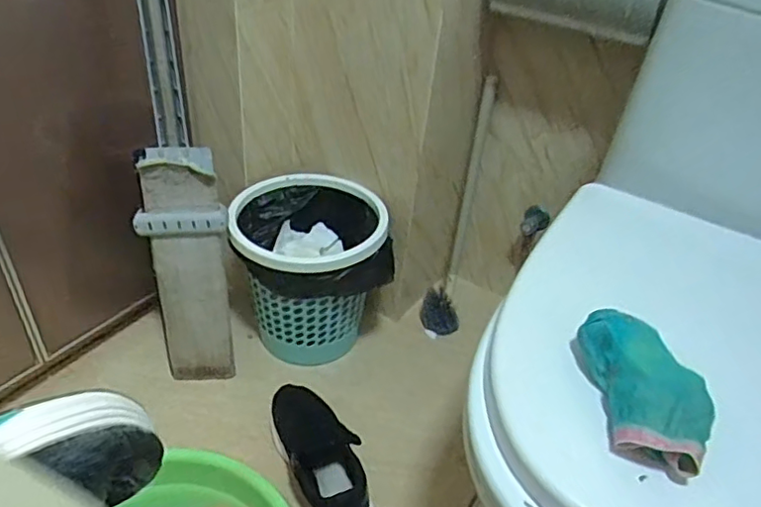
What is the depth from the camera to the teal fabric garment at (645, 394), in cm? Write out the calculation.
Edges: (618, 310), (682, 480)
Actual size across the line of sight ≈ 16.0 cm
Apparent size = √((682 − 618)² + (480 − 310)²) = 182 px
Focal length ≈ 600 px
Depth = focal length × actual size ÷ apparent size = 600 × 16.0 ÷ 182 = 52.7 cm
